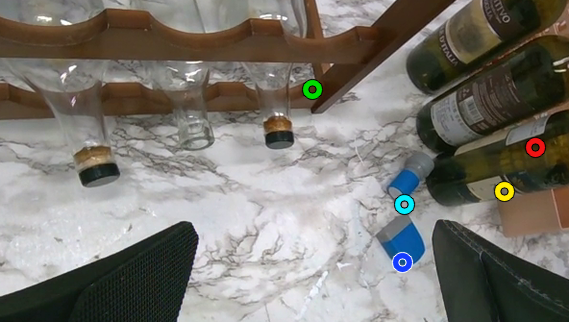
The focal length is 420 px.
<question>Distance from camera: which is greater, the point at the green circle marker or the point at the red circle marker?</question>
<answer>point at the green circle marker</answer>
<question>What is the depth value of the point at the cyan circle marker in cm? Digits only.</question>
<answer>50.9</answer>
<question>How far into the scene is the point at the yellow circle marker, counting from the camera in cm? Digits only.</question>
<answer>43.2</answer>
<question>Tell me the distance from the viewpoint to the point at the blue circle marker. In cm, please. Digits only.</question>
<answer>46.5</answer>
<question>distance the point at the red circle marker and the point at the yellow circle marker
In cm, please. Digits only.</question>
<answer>6.7</answer>
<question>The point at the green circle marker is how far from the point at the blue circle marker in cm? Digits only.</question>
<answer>22.2</answer>
